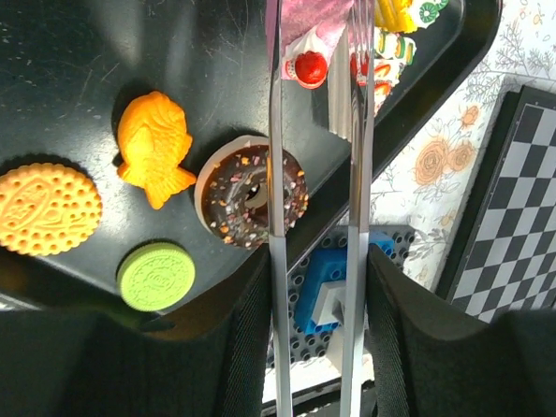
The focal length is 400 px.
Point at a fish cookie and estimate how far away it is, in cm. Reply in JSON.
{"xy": [153, 138], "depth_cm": 20.0}
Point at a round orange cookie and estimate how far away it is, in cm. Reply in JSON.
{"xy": [43, 206], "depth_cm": 19.0}
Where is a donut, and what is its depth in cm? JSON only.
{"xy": [230, 196], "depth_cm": 22.3}
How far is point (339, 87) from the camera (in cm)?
25.7
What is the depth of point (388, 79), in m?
0.248
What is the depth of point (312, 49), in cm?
14.5
